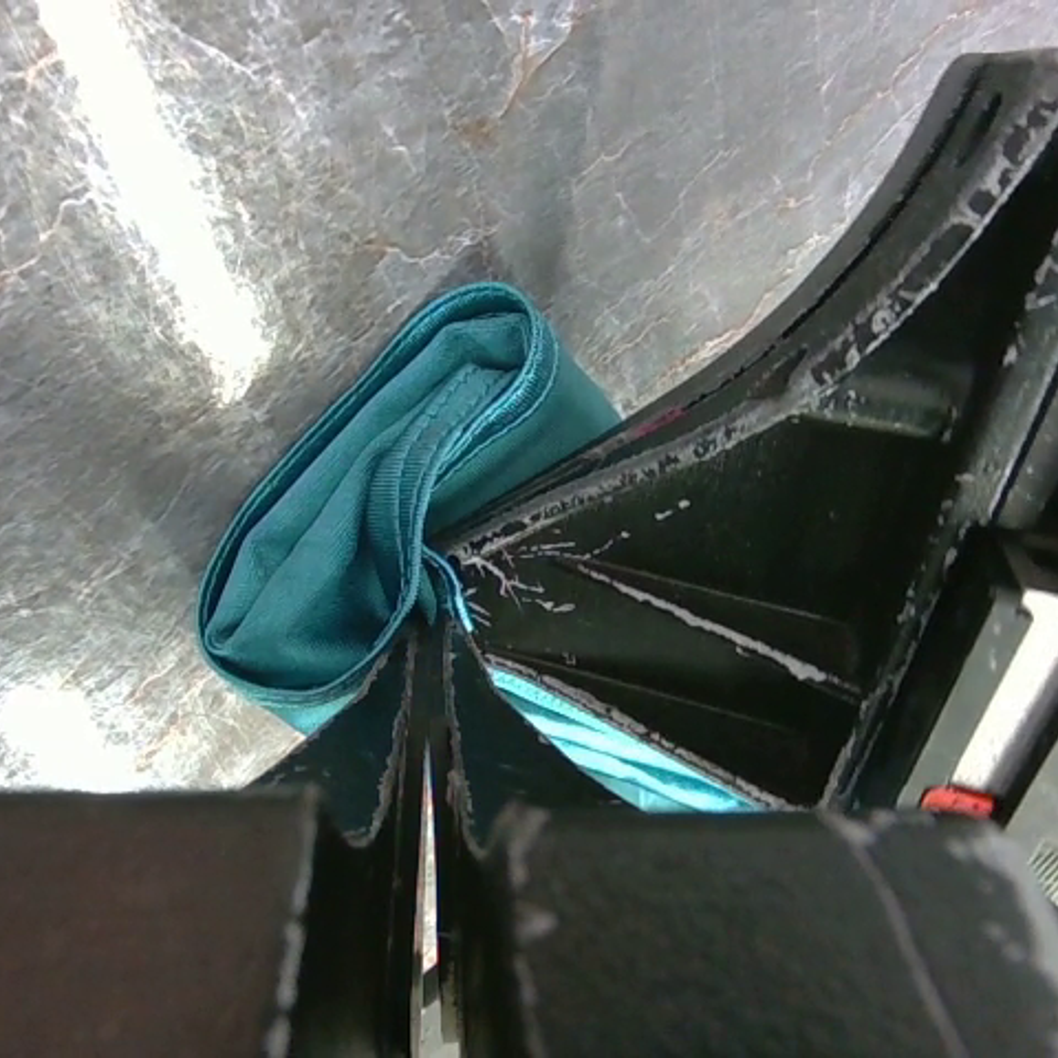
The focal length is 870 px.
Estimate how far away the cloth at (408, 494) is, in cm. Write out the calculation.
Physical size ≈ 7.5 cm
Edge pixels: (234, 684), (554, 337)
Size in the image = √((554 − 234)² + (684 − 337)²) = 472 px
Distance from the camera = focal length × physical size / size in the image = 870 × 7.5 / 472 = 13.8 cm
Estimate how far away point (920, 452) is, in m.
0.103
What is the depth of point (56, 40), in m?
0.094
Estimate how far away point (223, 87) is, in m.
0.107
